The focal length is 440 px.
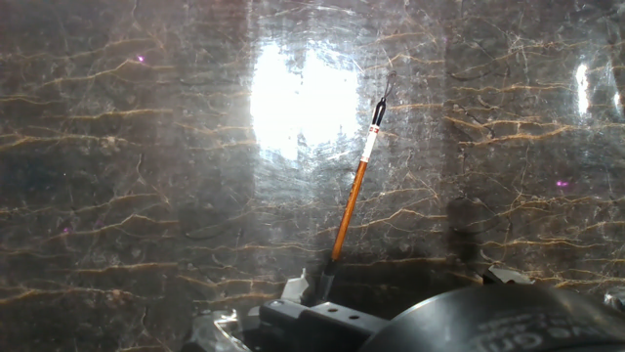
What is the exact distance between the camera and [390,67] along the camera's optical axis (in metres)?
0.423

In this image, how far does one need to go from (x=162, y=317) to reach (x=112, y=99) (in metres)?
0.214

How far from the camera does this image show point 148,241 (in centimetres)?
42.7

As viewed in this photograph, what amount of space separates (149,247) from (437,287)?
27.9 cm

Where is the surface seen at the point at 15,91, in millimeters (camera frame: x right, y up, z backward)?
(-291, 84, -425)

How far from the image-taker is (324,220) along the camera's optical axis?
1.398 ft

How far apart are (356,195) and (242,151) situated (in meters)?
0.118

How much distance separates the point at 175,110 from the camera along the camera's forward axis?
0.424 metres

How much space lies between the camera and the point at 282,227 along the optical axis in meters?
0.426

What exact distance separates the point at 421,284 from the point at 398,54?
0.726 ft

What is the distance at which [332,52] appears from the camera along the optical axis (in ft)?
1.387

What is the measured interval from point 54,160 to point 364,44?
0.317 m

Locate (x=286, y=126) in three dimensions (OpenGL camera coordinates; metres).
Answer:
(-0.031, 0.050, -0.425)

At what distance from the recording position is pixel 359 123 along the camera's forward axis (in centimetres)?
42.4

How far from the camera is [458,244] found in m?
0.426

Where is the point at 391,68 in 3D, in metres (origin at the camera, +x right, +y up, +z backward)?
(0.069, 0.105, -0.423)

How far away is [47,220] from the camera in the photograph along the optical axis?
427 millimetres

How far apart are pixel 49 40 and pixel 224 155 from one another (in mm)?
199
